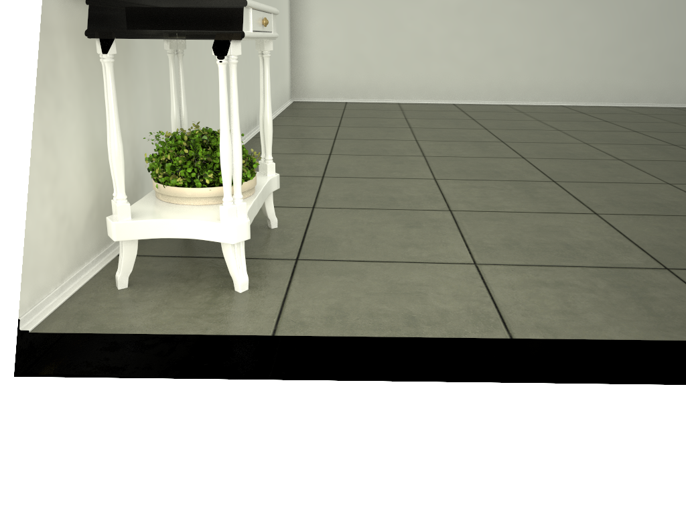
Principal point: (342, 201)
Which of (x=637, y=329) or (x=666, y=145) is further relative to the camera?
(x=666, y=145)

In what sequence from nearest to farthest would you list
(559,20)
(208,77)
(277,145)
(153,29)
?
(153,29), (208,77), (277,145), (559,20)

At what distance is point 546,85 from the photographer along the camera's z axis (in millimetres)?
6598

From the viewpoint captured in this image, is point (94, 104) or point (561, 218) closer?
point (94, 104)

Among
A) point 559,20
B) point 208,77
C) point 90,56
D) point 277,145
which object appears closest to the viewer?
point 90,56

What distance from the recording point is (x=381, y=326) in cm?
151

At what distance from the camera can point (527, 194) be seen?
2.80 metres

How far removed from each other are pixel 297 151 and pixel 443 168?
38.1 inches

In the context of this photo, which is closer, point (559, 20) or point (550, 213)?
point (550, 213)

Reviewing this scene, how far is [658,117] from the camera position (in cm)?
566

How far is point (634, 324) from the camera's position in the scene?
5.02 feet

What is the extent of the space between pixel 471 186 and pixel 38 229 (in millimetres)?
2016

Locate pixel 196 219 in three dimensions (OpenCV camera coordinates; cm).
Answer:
(-41, 5, 166)

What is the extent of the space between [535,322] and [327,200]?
1292 millimetres

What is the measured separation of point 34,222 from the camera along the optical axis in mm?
1523

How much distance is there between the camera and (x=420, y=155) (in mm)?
3713

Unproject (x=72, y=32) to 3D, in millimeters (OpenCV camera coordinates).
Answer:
(-777, -484, 1696)

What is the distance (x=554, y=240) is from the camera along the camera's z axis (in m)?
2.17

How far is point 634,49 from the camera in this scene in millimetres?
6460

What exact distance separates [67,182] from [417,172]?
77.5 inches

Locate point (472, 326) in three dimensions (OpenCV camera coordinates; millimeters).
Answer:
(332, 319, 1514)

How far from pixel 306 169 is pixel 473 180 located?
0.90 m

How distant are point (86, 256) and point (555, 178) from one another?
2.35 meters
